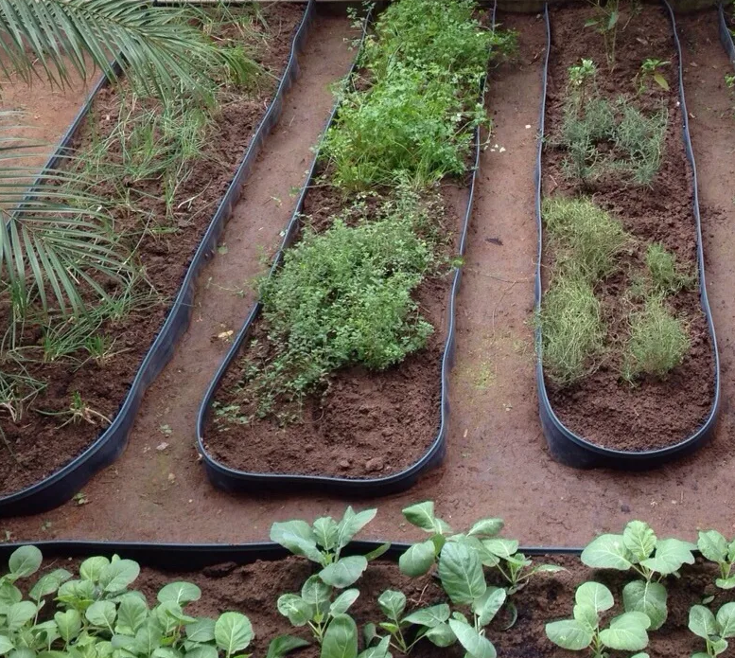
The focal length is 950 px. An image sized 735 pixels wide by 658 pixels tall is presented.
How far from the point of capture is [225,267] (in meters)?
4.42

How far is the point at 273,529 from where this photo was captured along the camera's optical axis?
285 cm

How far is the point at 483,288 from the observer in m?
4.19

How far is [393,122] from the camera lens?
14.7 feet

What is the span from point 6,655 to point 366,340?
5.57ft

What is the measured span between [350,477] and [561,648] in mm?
1024

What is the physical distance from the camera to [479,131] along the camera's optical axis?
15.9ft

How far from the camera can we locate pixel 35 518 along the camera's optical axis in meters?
3.50

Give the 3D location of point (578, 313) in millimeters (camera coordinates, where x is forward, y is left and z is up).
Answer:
(3777, -840, 60)

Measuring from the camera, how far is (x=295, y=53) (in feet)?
18.3

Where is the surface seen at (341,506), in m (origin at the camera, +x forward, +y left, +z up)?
(3.40, 0.09, -0.64)

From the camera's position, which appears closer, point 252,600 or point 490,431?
point 252,600

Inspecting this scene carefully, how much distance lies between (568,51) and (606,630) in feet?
12.4

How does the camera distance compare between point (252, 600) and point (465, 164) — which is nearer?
point (252, 600)

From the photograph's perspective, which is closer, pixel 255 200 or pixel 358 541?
pixel 358 541

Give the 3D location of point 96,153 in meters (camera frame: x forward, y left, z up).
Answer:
(4.76, 1.36, 0.87)

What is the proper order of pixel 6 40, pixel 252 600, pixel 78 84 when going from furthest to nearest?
pixel 78 84
pixel 6 40
pixel 252 600

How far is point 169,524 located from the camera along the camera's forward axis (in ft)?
11.3

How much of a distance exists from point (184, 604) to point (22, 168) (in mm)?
1647

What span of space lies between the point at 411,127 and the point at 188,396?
1.67 m

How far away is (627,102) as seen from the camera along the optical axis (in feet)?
16.1

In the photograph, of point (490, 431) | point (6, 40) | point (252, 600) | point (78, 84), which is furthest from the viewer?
point (78, 84)

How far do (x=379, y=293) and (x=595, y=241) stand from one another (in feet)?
3.19
